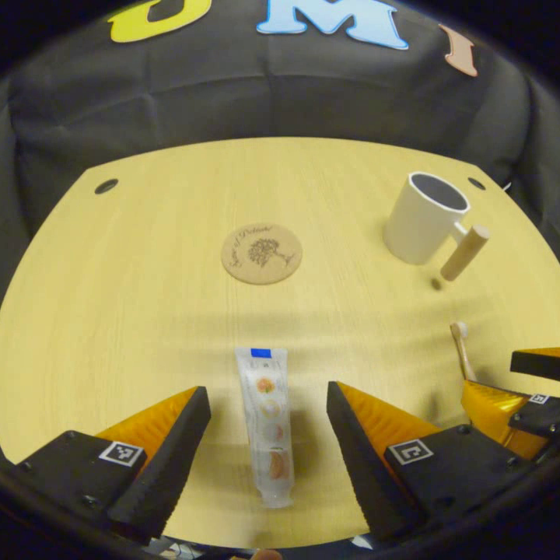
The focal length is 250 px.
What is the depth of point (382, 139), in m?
0.553
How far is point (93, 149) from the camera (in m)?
0.517
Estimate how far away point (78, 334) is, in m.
0.223
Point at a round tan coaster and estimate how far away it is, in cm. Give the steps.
Location: (264, 251)
Edges: (222, 253), (301, 253)
Apparent size = 301 − 222 = 79 px
Physical size ≈ 9.3 cm
Distance from the camera = focal length × physical size / apparent size = 250 × 9.3 / 79 = 29.4 cm
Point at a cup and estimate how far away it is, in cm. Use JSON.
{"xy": [433, 204], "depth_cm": 20.2}
